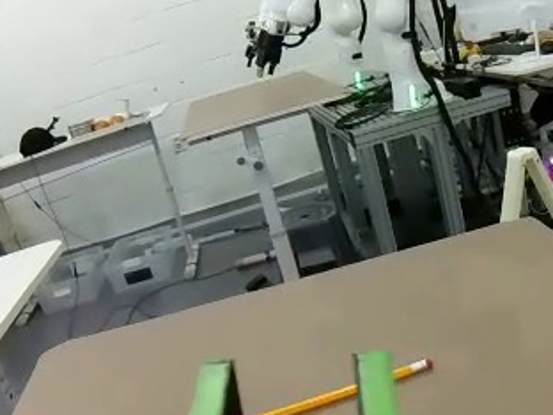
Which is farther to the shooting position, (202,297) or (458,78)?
(202,297)

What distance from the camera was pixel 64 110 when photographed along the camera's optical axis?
4052 millimetres

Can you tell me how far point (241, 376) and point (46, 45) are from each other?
388.0cm

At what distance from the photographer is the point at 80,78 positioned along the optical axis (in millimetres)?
4019

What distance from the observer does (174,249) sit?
144.81 inches

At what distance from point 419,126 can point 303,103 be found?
41.3 centimetres

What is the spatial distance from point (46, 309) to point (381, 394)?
145.80 inches

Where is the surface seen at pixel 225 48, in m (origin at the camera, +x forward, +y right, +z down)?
(4.088, -0.329, -1.029)

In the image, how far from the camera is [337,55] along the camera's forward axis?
3.966m

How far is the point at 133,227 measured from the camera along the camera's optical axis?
14.074 feet

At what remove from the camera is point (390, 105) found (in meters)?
2.391

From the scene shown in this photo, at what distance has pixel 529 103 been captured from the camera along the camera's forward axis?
2.709 meters

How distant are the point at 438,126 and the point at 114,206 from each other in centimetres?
263.2

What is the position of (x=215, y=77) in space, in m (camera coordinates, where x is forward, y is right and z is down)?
(4.124, -0.399, -0.848)

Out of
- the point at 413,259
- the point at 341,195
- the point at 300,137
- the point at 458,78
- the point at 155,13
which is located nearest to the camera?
the point at 413,259

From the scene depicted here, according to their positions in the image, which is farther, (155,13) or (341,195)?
(155,13)

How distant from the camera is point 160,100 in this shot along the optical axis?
4115mm

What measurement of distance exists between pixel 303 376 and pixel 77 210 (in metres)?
3.918

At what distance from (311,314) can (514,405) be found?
10.24 inches

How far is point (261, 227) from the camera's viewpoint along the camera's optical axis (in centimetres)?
396.7

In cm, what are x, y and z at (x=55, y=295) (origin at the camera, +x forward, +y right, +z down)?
(360.0, -129.4, 50.8)

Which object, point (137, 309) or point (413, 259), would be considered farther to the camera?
point (137, 309)

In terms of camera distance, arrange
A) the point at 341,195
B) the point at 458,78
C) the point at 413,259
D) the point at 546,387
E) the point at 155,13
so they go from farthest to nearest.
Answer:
1. the point at 155,13
2. the point at 341,195
3. the point at 458,78
4. the point at 413,259
5. the point at 546,387
